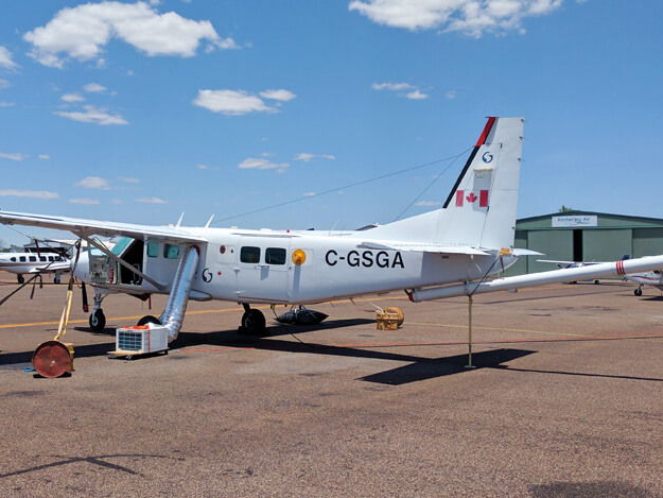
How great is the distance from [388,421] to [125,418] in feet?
11.1

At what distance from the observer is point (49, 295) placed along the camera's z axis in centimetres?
3296

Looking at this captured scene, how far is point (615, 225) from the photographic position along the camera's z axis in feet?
197

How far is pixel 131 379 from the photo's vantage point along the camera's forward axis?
34.6 ft

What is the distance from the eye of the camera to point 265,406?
877cm

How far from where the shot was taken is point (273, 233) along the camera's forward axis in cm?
1511

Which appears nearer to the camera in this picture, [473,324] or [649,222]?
[473,324]

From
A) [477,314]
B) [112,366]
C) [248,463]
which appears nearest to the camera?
[248,463]

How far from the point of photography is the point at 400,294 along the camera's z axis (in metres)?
38.3

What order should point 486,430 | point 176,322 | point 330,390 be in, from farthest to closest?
point 176,322 → point 330,390 → point 486,430

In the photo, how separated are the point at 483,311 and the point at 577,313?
3587 millimetres

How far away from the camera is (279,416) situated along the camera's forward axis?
8.17m

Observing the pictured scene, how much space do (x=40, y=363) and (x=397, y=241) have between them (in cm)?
737

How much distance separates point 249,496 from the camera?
5.36 meters

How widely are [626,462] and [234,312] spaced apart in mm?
19631

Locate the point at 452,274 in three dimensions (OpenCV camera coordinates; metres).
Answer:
(2.44, 0.52, 12.82)

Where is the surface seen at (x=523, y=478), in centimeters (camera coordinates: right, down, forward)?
(180, 215, 599)

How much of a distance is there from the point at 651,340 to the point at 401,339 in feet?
21.5

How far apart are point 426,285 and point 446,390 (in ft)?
10.8

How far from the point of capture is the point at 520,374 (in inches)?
458

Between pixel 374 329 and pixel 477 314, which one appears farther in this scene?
pixel 477 314

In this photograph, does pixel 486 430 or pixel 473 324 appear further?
pixel 473 324

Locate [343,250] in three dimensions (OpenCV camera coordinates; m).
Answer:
(0.25, 0.02, 13.64)
